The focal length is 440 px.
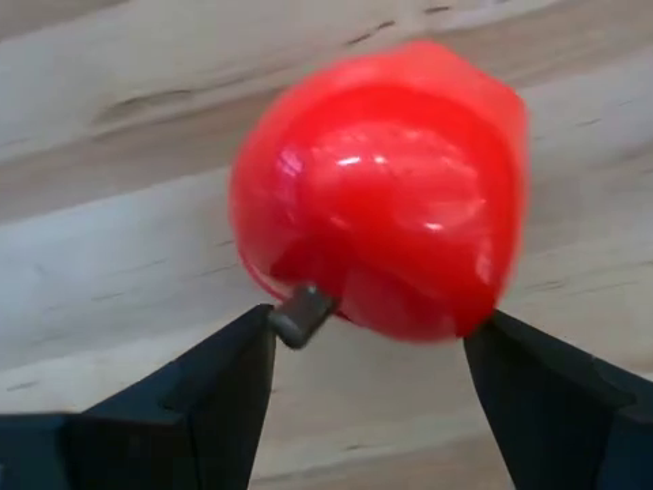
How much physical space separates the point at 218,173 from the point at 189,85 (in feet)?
0.077

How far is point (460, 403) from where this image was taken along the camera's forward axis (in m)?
0.137

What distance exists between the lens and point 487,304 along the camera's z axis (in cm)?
8.0

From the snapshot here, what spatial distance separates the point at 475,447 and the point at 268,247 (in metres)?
0.107

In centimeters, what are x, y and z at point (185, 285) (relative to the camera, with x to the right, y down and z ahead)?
(-4.1, 1.2, 13.1)

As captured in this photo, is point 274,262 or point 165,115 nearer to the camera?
point 274,262

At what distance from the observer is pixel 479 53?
0.108 metres

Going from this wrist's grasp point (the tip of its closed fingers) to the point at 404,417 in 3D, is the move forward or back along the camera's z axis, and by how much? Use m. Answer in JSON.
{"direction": "forward", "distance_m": 0.031}

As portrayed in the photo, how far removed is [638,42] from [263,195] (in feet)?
0.326

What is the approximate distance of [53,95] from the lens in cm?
11.7

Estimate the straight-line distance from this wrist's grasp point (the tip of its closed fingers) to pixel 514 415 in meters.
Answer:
0.038

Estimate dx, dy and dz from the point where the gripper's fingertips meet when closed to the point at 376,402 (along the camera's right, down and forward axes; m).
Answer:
(0.003, 0.030, 0.030)

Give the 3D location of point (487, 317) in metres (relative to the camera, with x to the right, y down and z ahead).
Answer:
(0.034, 0.015, 0.092)

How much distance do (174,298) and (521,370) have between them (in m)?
0.097

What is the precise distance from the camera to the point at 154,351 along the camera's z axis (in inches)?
5.43

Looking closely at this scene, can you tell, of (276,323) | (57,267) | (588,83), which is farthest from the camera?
(57,267)

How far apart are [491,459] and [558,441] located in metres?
0.086

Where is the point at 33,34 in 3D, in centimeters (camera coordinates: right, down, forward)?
(-7.5, -5.4, 11.3)

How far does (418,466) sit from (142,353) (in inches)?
3.82

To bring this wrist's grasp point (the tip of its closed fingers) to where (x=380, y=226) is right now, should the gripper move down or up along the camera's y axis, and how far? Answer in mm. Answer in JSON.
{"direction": "up", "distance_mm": 22}

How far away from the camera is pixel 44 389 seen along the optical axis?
14.5cm

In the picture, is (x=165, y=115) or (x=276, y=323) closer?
(x=276, y=323)

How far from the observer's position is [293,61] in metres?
0.111

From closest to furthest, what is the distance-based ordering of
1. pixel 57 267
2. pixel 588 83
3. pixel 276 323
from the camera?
pixel 276 323 → pixel 588 83 → pixel 57 267

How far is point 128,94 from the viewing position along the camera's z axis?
0.381 feet

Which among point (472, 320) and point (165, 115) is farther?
point (165, 115)

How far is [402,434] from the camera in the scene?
0.142 meters
